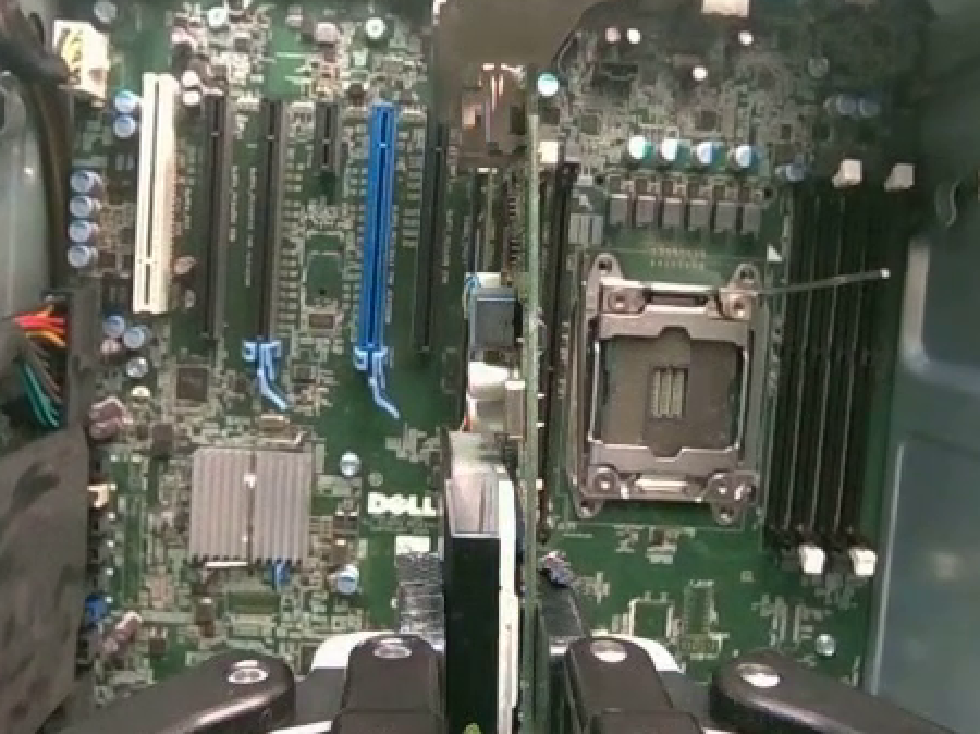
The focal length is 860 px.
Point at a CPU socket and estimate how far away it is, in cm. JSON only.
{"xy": [660, 351], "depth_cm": 33.0}
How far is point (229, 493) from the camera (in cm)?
32.2
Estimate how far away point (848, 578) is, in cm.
34.2
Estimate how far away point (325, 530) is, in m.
0.331
